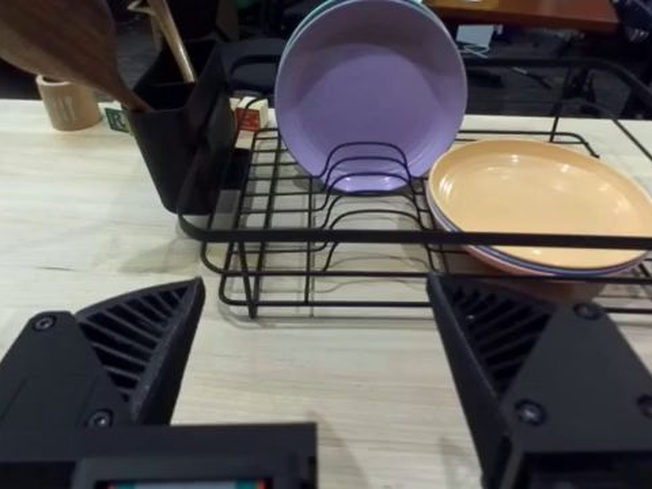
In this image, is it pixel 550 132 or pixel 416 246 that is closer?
pixel 416 246

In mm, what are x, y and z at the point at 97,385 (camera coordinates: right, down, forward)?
(-57, 35, 122)

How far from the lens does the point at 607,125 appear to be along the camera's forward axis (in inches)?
24.61

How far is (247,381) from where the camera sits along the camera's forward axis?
33.2cm

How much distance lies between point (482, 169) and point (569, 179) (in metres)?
0.076

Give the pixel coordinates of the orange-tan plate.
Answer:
[544, 204]

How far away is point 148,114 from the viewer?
0.348 meters

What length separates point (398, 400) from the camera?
325mm

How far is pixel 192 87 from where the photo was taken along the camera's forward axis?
41.5 cm

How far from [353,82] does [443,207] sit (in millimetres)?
149

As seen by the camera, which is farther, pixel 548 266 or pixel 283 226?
pixel 283 226

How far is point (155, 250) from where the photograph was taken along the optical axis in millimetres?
428

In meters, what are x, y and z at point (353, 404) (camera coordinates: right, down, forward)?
(0.018, 0.103, 0.321)

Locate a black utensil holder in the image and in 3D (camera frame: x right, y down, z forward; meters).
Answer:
(179, 143), at (-0.109, -0.076, 0.366)

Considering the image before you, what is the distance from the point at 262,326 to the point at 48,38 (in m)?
0.230

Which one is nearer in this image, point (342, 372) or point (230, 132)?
point (342, 372)

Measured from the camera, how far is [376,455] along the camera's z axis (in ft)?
0.974

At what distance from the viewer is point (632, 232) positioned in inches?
15.66
